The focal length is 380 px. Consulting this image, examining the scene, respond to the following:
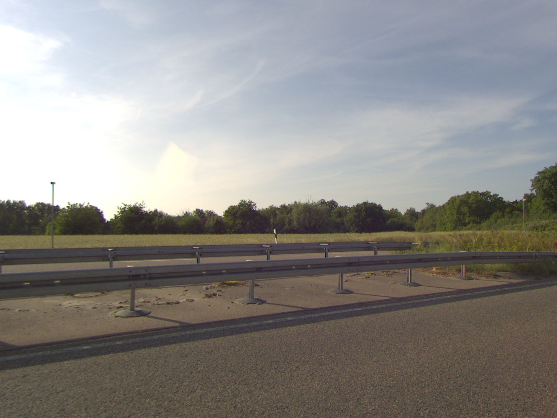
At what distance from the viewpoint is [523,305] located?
6.34m

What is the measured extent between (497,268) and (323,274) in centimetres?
468

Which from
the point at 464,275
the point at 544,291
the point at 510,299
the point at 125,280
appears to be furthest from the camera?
the point at 464,275

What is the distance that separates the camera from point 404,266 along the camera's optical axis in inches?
346

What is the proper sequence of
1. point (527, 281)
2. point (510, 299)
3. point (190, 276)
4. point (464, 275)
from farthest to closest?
point (464, 275), point (527, 281), point (510, 299), point (190, 276)

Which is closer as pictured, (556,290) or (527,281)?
(556,290)

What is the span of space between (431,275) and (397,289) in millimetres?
2380

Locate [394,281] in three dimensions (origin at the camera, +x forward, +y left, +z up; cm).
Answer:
(862, -266, -158)

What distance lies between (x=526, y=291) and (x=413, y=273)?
253cm

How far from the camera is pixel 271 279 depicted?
28.2 ft

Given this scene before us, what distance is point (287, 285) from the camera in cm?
798

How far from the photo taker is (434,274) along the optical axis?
968 centimetres

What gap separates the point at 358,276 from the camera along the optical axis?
30.4ft

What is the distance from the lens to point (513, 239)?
11623 mm

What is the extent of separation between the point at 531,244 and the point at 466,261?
3.95m

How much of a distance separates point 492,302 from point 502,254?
428 centimetres

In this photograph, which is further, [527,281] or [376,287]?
[527,281]

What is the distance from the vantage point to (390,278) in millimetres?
8891

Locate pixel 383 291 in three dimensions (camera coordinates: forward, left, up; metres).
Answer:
(7.42, -2.05, -1.55)

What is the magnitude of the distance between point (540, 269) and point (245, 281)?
827 cm

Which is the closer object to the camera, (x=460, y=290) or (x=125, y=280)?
(x=125, y=280)

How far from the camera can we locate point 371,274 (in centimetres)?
951

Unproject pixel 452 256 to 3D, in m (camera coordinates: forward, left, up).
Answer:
(9.04, -4.16, -1.10)
